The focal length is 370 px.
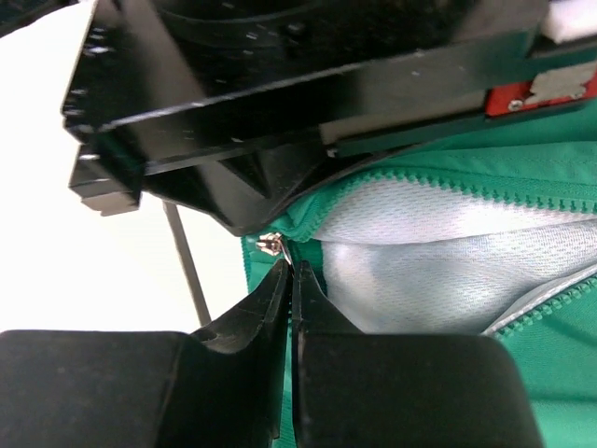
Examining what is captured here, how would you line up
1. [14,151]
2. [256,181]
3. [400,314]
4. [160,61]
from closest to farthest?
[160,61]
[256,181]
[400,314]
[14,151]

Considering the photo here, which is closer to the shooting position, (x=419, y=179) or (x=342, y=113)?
(x=342, y=113)

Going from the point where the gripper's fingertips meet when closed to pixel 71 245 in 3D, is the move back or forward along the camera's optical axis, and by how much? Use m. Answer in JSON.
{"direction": "forward", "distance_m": 0.049}

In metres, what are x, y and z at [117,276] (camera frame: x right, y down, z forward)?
(-0.101, 0.030, 0.194)

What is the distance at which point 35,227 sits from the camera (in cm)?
20.3

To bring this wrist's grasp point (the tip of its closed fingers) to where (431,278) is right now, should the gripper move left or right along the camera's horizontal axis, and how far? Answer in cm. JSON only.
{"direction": "right", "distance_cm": 5.5}

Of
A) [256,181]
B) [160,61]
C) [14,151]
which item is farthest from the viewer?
[14,151]

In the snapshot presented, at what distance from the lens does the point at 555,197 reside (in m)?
0.117

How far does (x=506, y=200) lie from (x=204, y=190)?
99 mm

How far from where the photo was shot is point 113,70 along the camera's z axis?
63 mm

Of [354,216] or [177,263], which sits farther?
[177,263]

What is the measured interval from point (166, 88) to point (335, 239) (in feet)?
0.315

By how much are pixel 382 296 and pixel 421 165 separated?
57 mm

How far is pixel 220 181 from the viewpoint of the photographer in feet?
0.384

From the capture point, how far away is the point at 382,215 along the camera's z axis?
132 millimetres

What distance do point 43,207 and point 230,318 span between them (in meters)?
0.174

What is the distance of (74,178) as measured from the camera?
0.063m

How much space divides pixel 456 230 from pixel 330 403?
0.113 meters

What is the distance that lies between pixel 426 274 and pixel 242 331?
90 millimetres

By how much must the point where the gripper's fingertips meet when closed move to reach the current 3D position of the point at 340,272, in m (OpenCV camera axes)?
(0.020, 0.002, 0.004)

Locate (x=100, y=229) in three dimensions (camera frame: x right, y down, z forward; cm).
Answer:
(-11.0, 0.4, 19.3)

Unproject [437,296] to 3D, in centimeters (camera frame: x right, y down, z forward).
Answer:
(5.2, 3.0, 14.4)

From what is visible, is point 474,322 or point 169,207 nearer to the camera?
point 474,322

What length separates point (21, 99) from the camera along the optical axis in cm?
19.6

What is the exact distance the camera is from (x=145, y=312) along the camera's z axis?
0.192 m

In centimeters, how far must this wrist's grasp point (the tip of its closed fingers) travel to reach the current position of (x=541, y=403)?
11.8

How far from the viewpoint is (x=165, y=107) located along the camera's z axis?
0.058m
